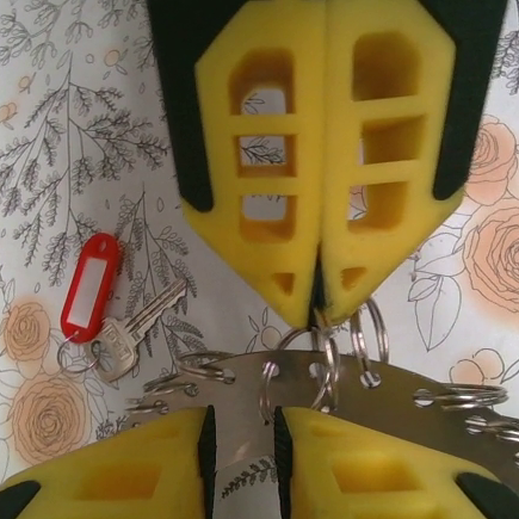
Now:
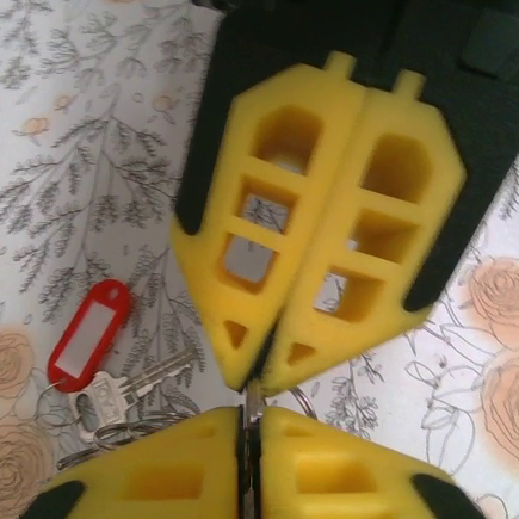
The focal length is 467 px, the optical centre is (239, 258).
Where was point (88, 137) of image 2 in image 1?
[54, 109]
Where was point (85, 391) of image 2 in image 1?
[97, 338]
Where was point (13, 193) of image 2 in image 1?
[1, 179]
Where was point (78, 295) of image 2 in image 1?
[74, 255]
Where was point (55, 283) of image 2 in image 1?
[53, 249]
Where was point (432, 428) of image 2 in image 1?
[419, 300]
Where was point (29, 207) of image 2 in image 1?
[16, 187]
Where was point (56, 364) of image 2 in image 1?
[68, 320]
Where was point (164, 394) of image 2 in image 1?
[165, 324]
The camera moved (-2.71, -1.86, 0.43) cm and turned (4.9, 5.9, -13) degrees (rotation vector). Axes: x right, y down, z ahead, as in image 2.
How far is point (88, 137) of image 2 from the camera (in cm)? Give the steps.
Match in image 1: (54, 109)
Lens distortion: small
With the camera's turn undone = (54, 109) rotated by (-4.9, -5.9, 13) degrees = (37, 103)
Disparity in x = 37 − 88 = -51 px
Pixels from centre = 37 − 239 = -202 px
Depth = (focal length × move right − pixels from centre × move ahead) / disparity = (467 × (-2.71) − (-202) × 0.43) / (-51) = (-1265.57 − (-86.86)) / (-51) = -1178.71 / (-51) = 23.1 cm
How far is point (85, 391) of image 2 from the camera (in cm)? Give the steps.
Match in image 1: (97, 338)
Lens distortion: small
With the camera's turn undone = (97, 338) rotated by (-4.9, -5.9, 13) degrees = (20, 342)
Disparity in x = 20 − 85 = -65 px
Pixels from centre = 20 − 239 = -219 px
Depth = (focal length × move right − pixels from centre × move ahead) / disparity = (467 × (-2.71) − (-219) × 0.43) / (-65) = (-1265.57 − (-94.17)) / (-65) = -1171.4 / (-65) = 18.0 cm
